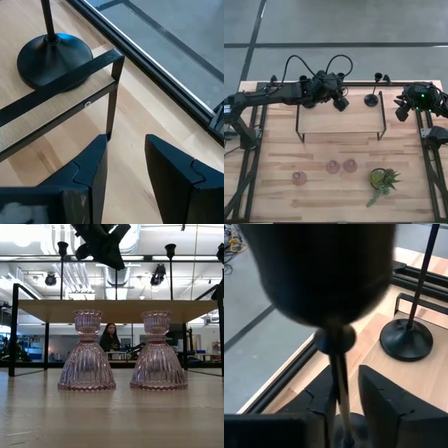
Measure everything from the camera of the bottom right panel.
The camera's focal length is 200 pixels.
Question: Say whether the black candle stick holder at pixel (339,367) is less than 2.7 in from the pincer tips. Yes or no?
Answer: yes

